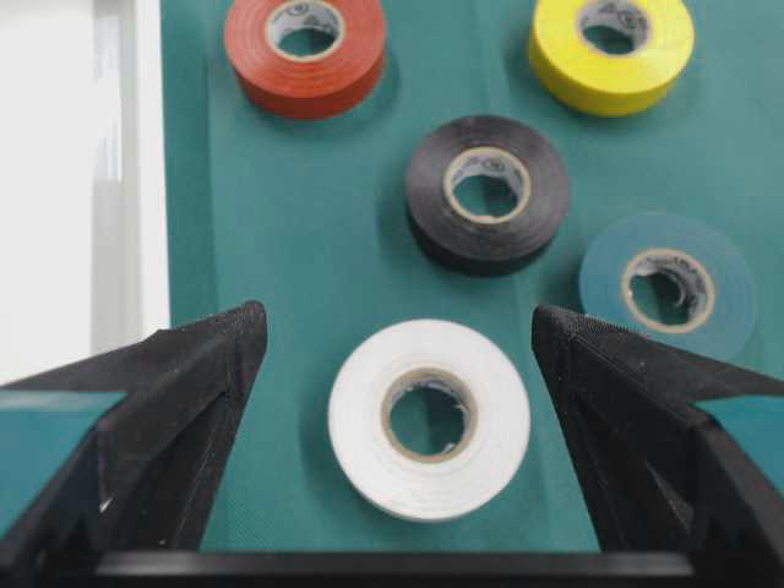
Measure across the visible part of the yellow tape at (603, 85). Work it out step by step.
Physical size ≈ 7.2 cm
Edge pixels: (529, 58), (689, 58)
Apparent size = 689 - 529 = 160 px
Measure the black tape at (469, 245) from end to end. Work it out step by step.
Physical size ≈ 6.8 cm
Edge pixels: (408, 201), (568, 188)
Apparent size = √((568 - 408)² + (201 - 188)²) = 161 px
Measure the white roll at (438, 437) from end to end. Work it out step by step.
Physical size ≈ 7.6 cm
Edge pixels: (384, 329), (474, 509)
Apparent size = √((474 - 384)² + (509 - 329)²) = 201 px
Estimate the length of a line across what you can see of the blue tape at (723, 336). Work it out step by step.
Physical size ≈ 7.0 cm
Edge pixels: (589, 246), (756, 312)
Apparent size = √((756 - 589)² + (312 - 246)²) = 180 px
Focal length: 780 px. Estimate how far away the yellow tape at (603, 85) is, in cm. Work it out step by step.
Distance from the camera = focal length × physical size / apparent size = 780 × 7.2 / 160 = 35.1 cm
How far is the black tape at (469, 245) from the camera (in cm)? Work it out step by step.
Distance from the camera = focal length × physical size / apparent size = 780 × 6.8 / 161 = 32.9 cm
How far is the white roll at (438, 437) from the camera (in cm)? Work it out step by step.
Distance from the camera = focal length × physical size / apparent size = 780 × 7.6 / 201 = 29.5 cm
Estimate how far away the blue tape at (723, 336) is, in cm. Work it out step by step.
Distance from the camera = focal length × physical size / apparent size = 780 × 7.0 / 180 = 30.3 cm
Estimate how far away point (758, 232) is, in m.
0.34
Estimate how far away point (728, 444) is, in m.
0.09
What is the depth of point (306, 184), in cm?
35.3
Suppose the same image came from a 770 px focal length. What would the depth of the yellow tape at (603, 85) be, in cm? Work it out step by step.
Distance from the camera = focal length × physical size / apparent size = 770 × 7.2 / 160 = 34.6 cm
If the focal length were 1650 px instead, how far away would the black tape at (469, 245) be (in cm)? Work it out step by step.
Distance from the camera = focal length × physical size / apparent size = 1650 × 6.8 / 161 = 69.7 cm
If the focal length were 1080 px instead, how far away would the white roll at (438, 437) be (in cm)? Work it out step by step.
Distance from the camera = focal length × physical size / apparent size = 1080 × 7.6 / 201 = 40.8 cm
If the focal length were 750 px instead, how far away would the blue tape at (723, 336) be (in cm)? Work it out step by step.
Distance from the camera = focal length × physical size / apparent size = 750 × 7.0 / 180 = 29.2 cm
